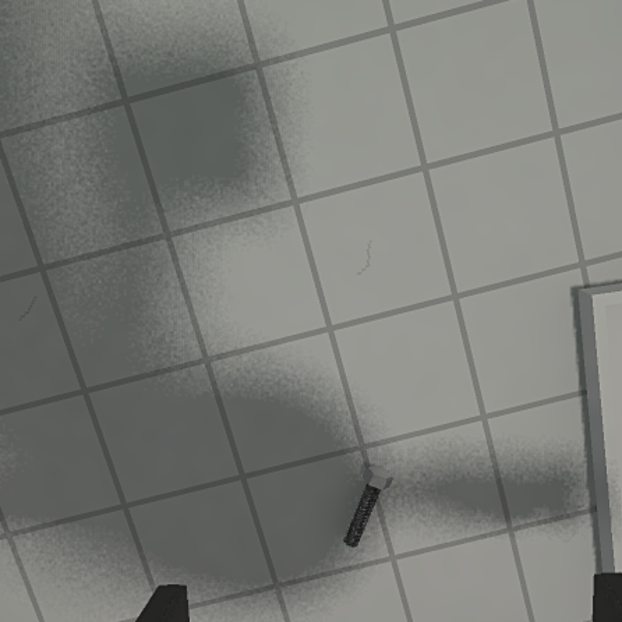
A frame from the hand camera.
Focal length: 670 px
Input: What forward distance along the gripper's axis separates the fingertips from the bolt at pixel [367, 502]? I need it in centimeters.
Output: 4.3 centimeters or so.
Input: Relative to the gripper, how far over to the left or right is the bolt at pixel [367, 502]? I need it in centimeters.
Output: It comes to 0.6 centimeters to the left.
Input: What's the sideways correction so the jaws line up with pixel [14, 465]? I need it in centimeters.
Output: It's 11.5 centimeters to the left.
